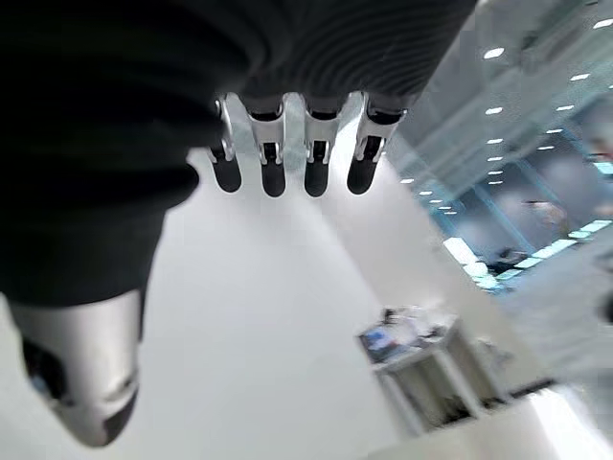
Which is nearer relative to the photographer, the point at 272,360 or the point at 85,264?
the point at 85,264

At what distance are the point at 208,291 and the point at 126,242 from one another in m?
0.996

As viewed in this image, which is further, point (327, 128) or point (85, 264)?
point (327, 128)

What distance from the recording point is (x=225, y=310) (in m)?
1.018

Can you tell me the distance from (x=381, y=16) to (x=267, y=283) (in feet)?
3.940

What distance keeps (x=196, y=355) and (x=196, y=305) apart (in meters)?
0.156

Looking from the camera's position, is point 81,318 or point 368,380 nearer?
point 81,318

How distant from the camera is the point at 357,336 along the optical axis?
4.920 ft

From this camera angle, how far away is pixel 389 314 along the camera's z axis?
169.3 centimetres

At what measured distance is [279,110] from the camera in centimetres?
12.8

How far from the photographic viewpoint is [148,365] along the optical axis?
0.763 meters

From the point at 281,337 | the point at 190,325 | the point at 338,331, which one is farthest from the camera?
the point at 338,331

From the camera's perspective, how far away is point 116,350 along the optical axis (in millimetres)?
60

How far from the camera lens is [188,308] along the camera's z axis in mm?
925

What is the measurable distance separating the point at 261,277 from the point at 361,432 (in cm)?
70.1

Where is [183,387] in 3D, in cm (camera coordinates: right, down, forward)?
(-28.2, 36.4, 79.3)

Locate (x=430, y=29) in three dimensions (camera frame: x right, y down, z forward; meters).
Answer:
(0.030, -0.047, 0.065)

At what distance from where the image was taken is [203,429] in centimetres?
77.1

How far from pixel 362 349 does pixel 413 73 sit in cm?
152.2

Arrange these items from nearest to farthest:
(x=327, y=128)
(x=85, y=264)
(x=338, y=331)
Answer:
(x=85, y=264), (x=327, y=128), (x=338, y=331)

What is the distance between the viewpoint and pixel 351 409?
3.885 feet

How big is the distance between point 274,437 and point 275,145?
3.147 ft

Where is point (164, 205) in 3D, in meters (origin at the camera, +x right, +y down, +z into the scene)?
(-0.024, -0.008, 0.057)
